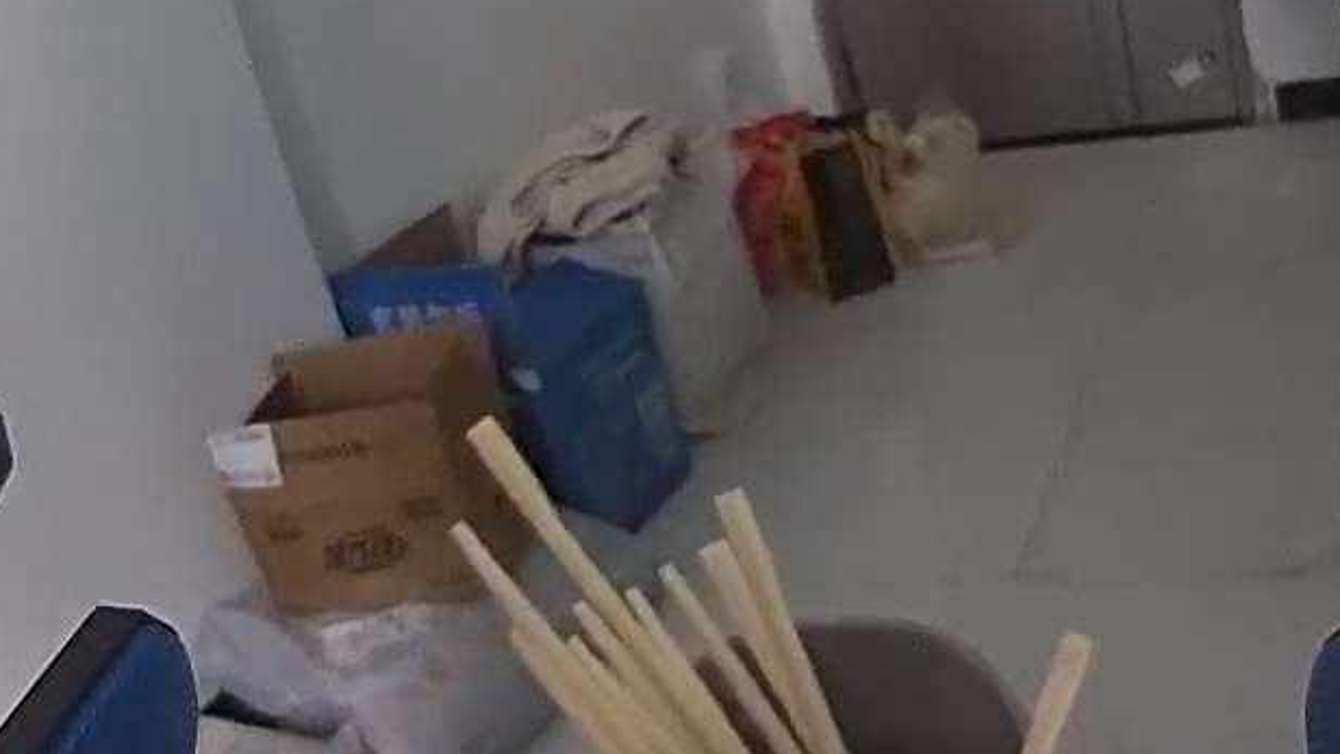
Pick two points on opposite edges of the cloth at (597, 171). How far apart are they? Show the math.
True span ≈ 27.8 cm
Opposite edges: (478, 221), (679, 138)
Span in pixels = √((679 - 478)² + (221 - 138)²) = 217 px
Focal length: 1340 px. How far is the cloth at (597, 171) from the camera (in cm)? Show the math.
Depth = focal length × true span / span in pixels = 1340 × 27.8 / 217 = 171.7 cm
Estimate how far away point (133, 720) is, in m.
0.092
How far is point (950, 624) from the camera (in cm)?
125.6
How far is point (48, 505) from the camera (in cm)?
111.9
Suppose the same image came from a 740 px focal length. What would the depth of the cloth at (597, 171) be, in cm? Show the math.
Depth = focal length × true span / span in pixels = 740 × 27.8 / 217 = 94.8 cm
